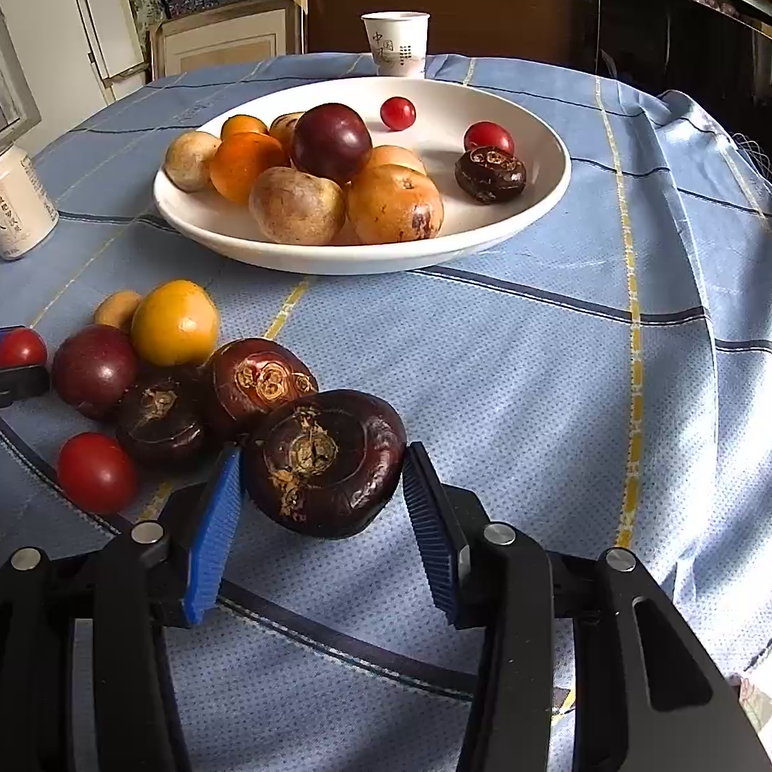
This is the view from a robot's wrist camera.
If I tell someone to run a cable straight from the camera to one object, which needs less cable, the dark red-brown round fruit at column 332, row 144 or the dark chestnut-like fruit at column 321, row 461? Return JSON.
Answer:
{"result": "the dark chestnut-like fruit"}
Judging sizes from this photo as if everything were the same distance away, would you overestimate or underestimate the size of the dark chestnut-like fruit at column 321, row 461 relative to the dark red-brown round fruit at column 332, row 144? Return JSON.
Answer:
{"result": "overestimate"}
